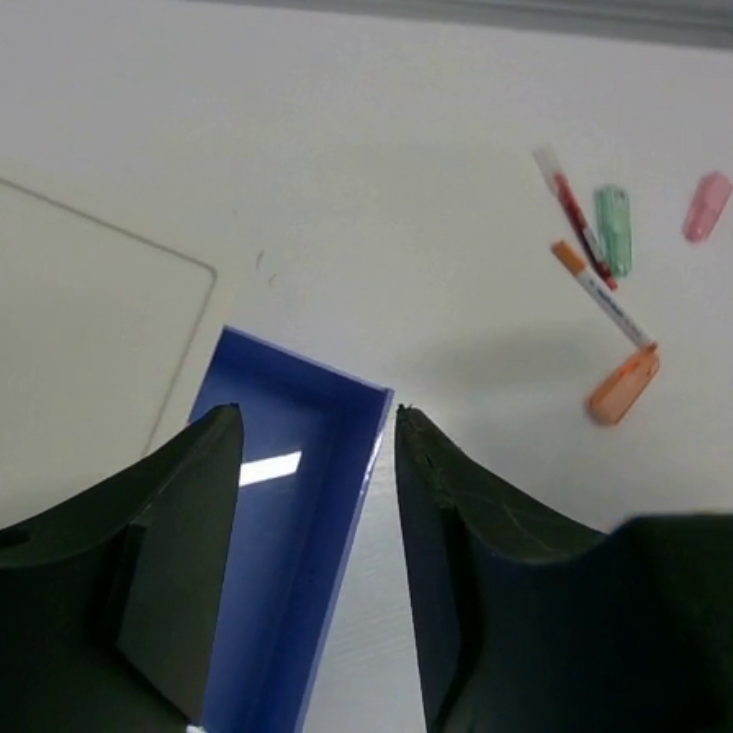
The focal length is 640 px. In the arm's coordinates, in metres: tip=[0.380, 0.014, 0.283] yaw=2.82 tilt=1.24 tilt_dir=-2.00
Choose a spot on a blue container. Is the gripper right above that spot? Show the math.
Blue container: pixel (314, 421)
Spot straight below the gripper: (195, 519)
Gap right in the image ≈ 0.074 m
Gap up in the image ≈ 0.065 m
Image right, in the arm's axes = (cos(yaw), sin(yaw)) = (cos(2.82), sin(2.82)) = (-0.949, 0.316)
Image up, in the arm's axes = (-sin(yaw), cos(yaw)) = (-0.316, -0.949)
Move = gap right * image right + gap up * image up = 0.074 * (-0.949, 0.316) + 0.065 * (-0.316, -0.949) = (-0.091, -0.038) m
Target = tip + move = (0.380, 0.014) + (-0.091, -0.038) = (0.289, -0.024) m
Distance to move = sqrt((-0.091)^2 + (-0.038)^2) = 0.099 m
Lined up (within 0.02 m)? 0.099 >= 0.02, so no
